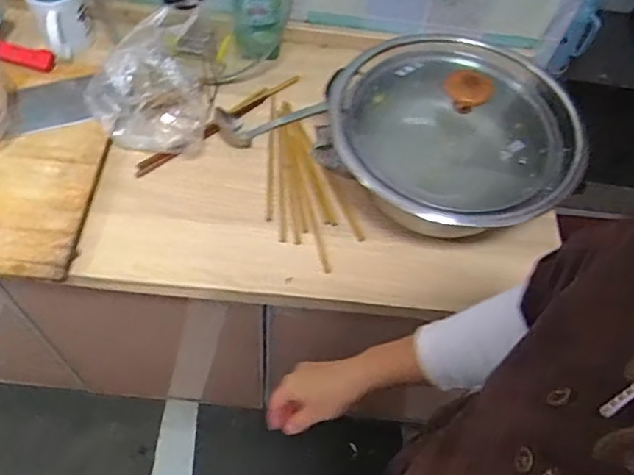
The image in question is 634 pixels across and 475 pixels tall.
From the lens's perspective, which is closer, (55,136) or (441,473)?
(441,473)

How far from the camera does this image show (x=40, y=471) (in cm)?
121.2

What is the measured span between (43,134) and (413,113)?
519 mm

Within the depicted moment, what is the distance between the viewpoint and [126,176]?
77.5 cm

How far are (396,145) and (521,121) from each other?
18.2 centimetres

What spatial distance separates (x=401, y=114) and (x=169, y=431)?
0.916 m

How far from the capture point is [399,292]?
2.339 feet

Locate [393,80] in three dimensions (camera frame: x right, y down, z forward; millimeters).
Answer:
(104, -212, 752)

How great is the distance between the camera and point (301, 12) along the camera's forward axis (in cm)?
89.4

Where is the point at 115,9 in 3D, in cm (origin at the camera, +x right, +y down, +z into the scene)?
(-32.8, -37.1, 91.1)

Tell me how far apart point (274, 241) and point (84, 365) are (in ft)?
1.903

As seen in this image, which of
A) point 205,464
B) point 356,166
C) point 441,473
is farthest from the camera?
point 205,464

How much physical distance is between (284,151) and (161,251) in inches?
9.09

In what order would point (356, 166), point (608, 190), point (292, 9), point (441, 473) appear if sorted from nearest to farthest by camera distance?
point (441, 473) < point (356, 166) < point (292, 9) < point (608, 190)

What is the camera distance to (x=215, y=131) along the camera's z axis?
81.4 centimetres

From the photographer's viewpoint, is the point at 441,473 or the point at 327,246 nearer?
the point at 441,473

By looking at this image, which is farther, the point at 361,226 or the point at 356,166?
the point at 361,226

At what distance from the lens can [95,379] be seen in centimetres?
113.5

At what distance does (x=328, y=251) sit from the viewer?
0.741m

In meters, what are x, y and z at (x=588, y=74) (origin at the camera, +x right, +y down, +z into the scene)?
(1.044, -0.627, 2.150)

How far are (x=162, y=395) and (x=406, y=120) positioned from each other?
79.1 centimetres

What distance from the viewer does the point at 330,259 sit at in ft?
2.406

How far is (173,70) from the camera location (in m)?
0.766
